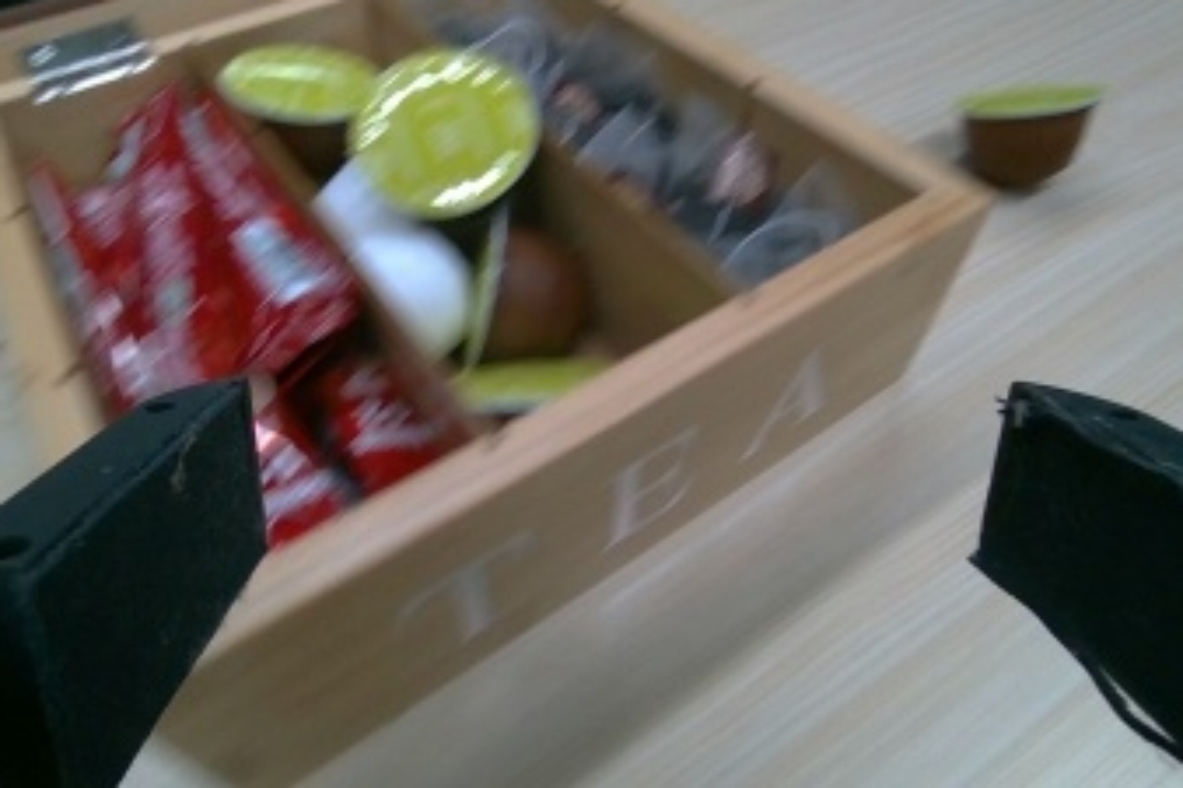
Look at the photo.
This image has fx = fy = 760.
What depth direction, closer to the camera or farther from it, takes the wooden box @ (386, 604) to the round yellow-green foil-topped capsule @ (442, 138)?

farther

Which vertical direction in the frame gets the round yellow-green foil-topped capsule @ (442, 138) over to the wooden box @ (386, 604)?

down

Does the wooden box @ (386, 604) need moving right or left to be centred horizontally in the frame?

right

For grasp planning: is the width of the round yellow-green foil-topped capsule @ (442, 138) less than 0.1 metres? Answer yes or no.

yes

